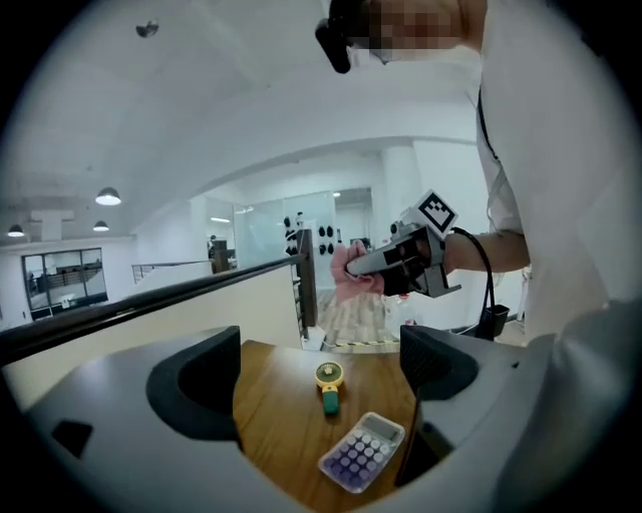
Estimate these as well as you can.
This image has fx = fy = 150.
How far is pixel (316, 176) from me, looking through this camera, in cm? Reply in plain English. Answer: In camera coordinates, pixel (316, 176) has a depth of 324.6 cm.
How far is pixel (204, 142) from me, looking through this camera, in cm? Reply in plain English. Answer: In camera coordinates, pixel (204, 142) has a depth of 173.8 cm.
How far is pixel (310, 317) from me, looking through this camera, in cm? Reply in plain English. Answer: In camera coordinates, pixel (310, 317) has a depth of 167.5 cm.
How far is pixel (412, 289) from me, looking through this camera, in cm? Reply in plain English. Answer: In camera coordinates, pixel (412, 289) has a depth of 22.7 cm.
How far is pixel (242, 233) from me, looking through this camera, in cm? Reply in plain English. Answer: In camera coordinates, pixel (242, 233) has a depth of 367.1 cm.
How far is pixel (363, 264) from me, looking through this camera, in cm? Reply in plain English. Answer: In camera coordinates, pixel (363, 264) has a depth of 20.2 cm.
